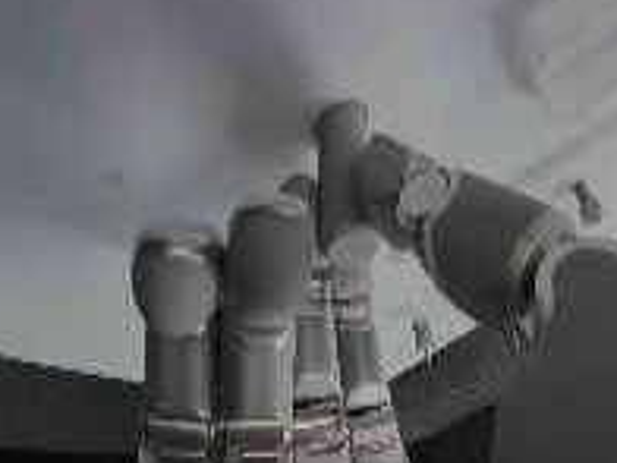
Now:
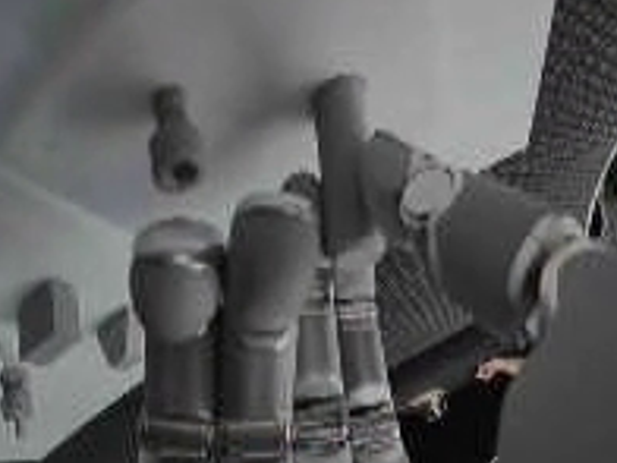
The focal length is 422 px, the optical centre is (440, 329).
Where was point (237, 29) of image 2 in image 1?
[606, 115]
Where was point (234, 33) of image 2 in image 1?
[604, 117]
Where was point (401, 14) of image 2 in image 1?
out of view
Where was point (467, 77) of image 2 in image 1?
out of view
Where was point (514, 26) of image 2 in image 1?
out of view
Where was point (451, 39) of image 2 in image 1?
out of view
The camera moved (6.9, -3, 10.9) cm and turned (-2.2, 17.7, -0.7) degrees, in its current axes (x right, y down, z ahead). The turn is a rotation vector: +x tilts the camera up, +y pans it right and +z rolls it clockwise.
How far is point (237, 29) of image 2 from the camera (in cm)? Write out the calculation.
Match in image 1: (606, 115)
Lens distortion: too large to triangulate
Depth by eye ≈ 8.4 cm
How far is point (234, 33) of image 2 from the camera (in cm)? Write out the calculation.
Match in image 1: (604, 117)
Lens distortion: too large to triangulate
Depth by eye ≈ 8.4 cm
